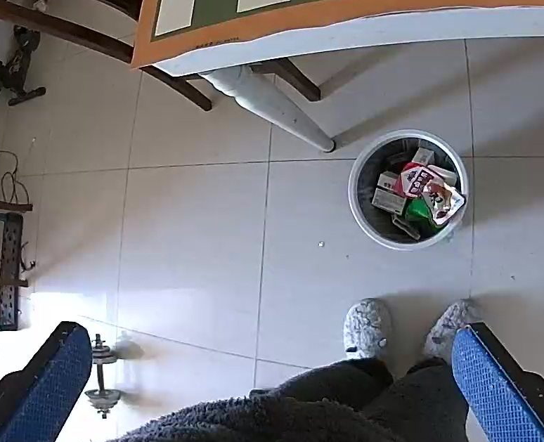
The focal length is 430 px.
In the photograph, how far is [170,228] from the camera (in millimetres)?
1478

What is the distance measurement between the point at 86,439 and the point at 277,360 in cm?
105.6

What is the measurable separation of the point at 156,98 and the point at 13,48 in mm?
1284

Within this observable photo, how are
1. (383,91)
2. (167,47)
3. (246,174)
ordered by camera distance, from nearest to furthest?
1. (167,47)
2. (383,91)
3. (246,174)

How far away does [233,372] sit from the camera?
4.328 feet

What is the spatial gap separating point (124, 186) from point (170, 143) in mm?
266

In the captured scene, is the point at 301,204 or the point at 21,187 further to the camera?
the point at 21,187

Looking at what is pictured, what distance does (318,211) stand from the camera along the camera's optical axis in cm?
125.0

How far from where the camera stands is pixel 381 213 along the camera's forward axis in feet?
3.25

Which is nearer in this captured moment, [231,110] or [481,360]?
[481,360]

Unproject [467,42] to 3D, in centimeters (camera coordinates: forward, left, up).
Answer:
(108.6, -57.0, 51.3)

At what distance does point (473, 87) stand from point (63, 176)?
5.482 ft

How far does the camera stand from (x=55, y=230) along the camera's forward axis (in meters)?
1.78

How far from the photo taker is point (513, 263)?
0.99 meters

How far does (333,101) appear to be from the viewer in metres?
1.26

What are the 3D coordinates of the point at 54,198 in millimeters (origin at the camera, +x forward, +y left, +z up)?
(1798, 993, 96)

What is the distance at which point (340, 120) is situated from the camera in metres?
1.25

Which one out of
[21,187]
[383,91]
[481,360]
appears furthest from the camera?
[21,187]

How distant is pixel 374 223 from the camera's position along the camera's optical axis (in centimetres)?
93.7

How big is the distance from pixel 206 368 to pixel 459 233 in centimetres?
89.0

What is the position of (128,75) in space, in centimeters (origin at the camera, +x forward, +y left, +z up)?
(166.0, 60.0, 60.2)

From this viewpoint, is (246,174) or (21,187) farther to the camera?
(21,187)

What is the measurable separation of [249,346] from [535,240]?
0.89 metres
